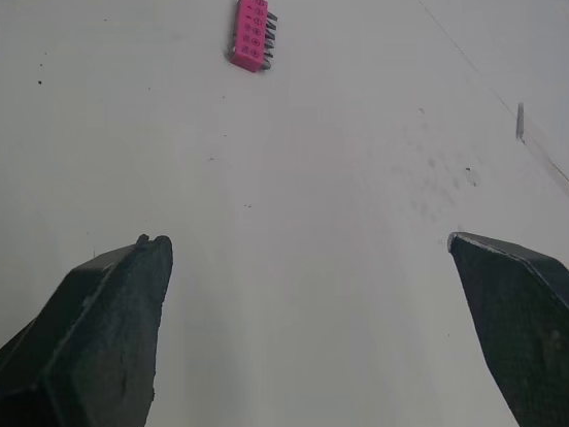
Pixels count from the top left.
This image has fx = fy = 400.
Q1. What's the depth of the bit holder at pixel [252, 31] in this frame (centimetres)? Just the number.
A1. 21.3

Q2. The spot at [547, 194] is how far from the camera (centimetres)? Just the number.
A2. 37.1

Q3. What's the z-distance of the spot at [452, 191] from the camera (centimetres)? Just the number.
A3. 28.7

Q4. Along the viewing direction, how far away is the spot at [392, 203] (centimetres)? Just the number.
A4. 24.7

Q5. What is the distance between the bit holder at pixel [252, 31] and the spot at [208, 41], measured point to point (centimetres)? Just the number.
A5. 2.4

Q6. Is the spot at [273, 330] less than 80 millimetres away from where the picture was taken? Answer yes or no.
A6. No.

